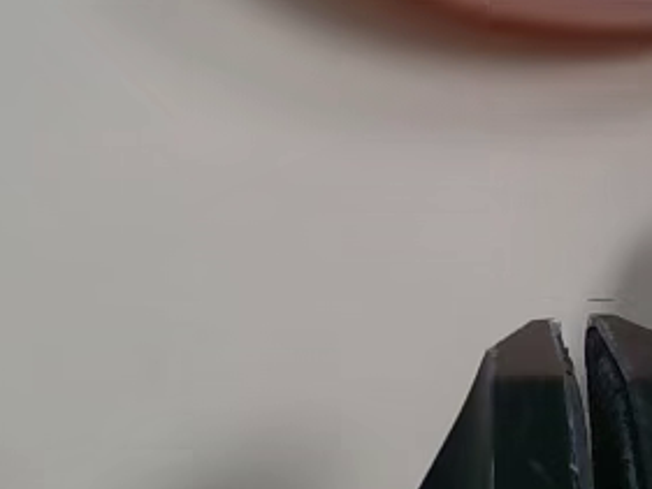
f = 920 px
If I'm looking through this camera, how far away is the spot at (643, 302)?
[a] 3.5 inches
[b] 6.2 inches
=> [b]
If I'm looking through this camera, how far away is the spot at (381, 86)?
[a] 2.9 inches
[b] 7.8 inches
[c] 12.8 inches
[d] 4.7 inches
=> [b]
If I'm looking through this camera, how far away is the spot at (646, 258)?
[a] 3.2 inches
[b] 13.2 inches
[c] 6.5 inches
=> [c]
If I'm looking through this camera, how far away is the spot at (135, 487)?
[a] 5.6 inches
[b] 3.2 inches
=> [a]
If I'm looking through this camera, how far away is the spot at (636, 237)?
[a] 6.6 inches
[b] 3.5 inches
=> [a]
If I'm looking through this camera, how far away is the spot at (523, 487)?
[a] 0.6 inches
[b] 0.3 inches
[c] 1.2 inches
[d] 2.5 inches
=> [d]
